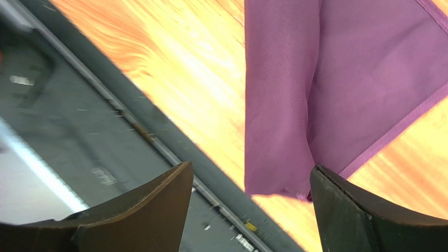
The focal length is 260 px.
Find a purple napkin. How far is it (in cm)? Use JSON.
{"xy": [357, 60], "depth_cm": 22.0}
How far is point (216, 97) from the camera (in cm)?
25.1
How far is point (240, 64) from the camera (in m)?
0.242
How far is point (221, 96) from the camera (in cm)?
25.0
